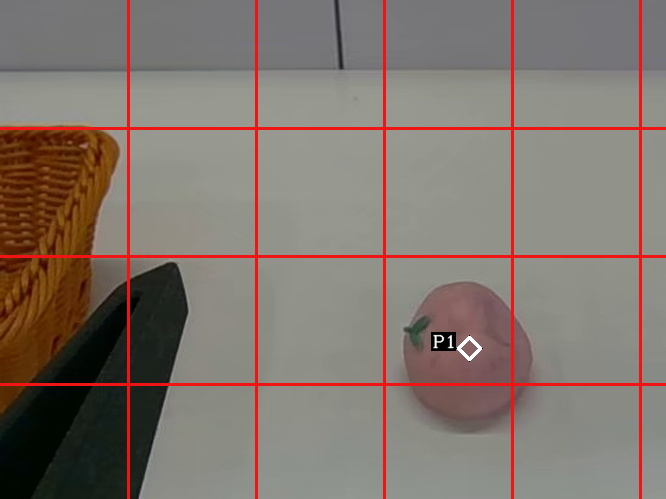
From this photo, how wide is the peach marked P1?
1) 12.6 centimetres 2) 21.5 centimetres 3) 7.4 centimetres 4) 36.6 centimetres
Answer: 3)
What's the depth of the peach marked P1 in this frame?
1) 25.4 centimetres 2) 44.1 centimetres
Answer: 2)
